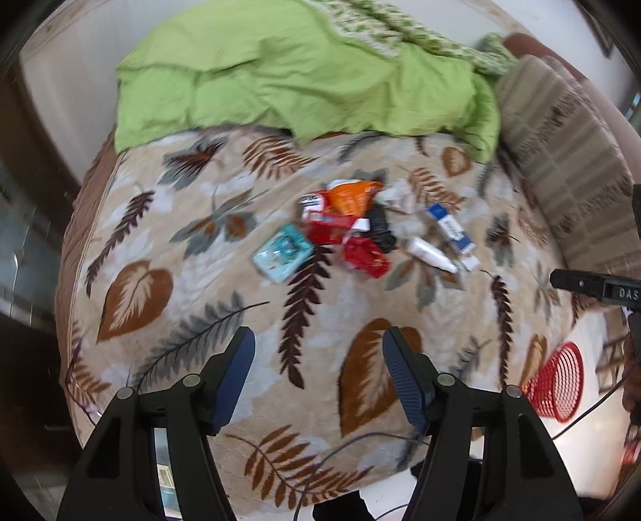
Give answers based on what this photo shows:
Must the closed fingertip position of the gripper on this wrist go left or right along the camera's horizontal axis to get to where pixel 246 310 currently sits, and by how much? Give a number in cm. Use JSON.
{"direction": "left", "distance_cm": 9.7}

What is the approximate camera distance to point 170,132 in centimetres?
42.6

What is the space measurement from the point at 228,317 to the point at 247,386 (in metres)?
0.095

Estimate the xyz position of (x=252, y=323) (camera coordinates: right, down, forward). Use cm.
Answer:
(-8.9, 7.5, 31.2)

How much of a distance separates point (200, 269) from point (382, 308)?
0.275m

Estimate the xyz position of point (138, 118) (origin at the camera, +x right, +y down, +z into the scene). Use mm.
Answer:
(-414, -340, 372)

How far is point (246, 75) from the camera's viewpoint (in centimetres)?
35.8

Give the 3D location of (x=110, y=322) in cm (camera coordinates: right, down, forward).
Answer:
(-32.2, 8.6, 27.1)

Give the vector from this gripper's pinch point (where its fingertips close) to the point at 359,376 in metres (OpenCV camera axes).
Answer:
(0.052, 0.109, 0.169)

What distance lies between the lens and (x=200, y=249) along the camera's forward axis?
0.347 m

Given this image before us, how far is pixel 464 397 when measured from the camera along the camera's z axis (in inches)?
2.51

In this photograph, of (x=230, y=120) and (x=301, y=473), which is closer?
(x=301, y=473)

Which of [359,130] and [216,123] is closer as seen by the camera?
[216,123]

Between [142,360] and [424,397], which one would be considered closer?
[424,397]

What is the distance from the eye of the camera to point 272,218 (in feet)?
1.265

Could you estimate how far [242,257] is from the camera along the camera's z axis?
0.348m

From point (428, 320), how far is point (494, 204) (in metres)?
0.398

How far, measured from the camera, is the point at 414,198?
46.1cm

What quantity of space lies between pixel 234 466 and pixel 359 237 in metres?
0.366

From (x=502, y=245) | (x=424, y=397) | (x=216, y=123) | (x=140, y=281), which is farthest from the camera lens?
(x=502, y=245)

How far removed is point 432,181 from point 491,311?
0.309 metres

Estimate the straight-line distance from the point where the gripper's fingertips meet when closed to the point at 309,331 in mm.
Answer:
196

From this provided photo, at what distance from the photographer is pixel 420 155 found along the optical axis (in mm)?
538

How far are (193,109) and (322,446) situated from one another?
621mm

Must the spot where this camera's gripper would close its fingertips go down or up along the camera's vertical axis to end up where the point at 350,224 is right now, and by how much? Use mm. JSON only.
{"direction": "up", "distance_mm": 94}

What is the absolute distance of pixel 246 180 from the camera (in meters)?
0.422

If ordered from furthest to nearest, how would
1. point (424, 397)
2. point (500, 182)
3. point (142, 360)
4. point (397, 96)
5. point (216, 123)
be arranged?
point (500, 182) → point (397, 96) → point (216, 123) → point (142, 360) → point (424, 397)
